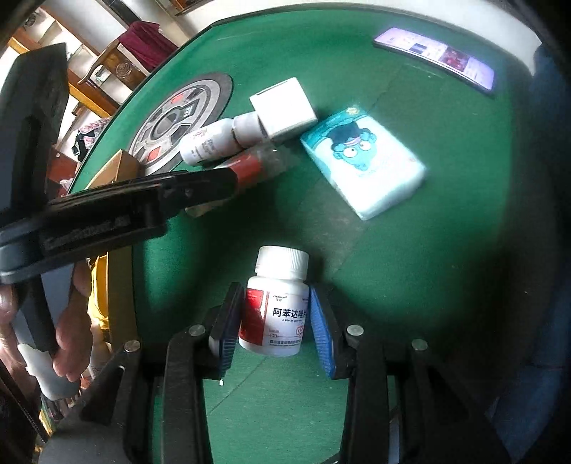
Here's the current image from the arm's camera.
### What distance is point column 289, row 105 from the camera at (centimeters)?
11.6 cm

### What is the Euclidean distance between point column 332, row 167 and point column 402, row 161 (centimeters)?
4.3 cm

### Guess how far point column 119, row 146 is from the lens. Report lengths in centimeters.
33.5 cm

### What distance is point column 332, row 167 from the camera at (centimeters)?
12.3 cm

